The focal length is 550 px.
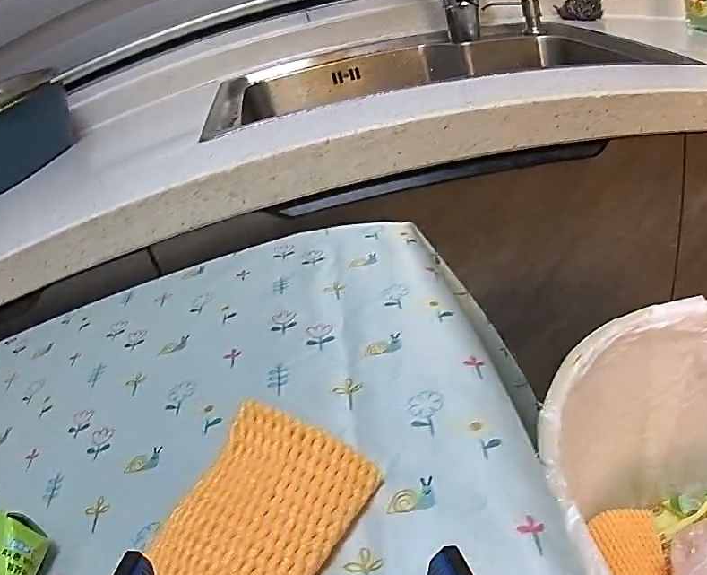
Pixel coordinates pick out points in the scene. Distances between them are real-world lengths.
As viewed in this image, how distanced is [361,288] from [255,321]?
2.67 inches

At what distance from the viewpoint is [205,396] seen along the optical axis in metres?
0.29

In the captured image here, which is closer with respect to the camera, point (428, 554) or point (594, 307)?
point (428, 554)

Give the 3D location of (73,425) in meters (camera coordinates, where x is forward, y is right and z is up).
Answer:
(0.293, -0.167, -0.076)

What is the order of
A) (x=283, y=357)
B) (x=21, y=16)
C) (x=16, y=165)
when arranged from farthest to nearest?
1. (x=21, y=16)
2. (x=16, y=165)
3. (x=283, y=357)

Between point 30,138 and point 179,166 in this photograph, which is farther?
point 30,138

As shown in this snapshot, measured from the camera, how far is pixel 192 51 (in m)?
0.89

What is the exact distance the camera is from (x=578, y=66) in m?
0.51

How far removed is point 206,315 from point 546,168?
31.0 centimetres

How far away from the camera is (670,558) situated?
24.3cm

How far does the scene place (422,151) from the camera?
1.398 feet

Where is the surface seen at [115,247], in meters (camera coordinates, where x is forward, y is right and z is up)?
(0.422, -0.189, 0.039)

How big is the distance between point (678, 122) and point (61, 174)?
673 millimetres

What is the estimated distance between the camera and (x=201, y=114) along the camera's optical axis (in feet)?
2.13

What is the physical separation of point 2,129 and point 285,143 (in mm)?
489

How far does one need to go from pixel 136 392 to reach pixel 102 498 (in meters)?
0.08

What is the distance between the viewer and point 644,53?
60.6 centimetres

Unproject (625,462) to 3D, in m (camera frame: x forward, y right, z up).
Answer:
(0.338, 0.190, -0.108)

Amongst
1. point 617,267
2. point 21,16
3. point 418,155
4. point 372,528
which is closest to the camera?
point 372,528

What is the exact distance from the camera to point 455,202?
1.528ft

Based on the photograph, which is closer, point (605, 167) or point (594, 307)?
point (605, 167)

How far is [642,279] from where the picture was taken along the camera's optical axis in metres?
0.54

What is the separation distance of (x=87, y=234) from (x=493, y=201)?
13.26 inches
